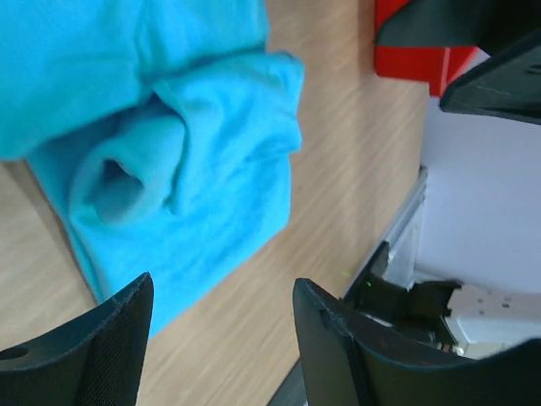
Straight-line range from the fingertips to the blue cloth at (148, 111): 0.089 m.
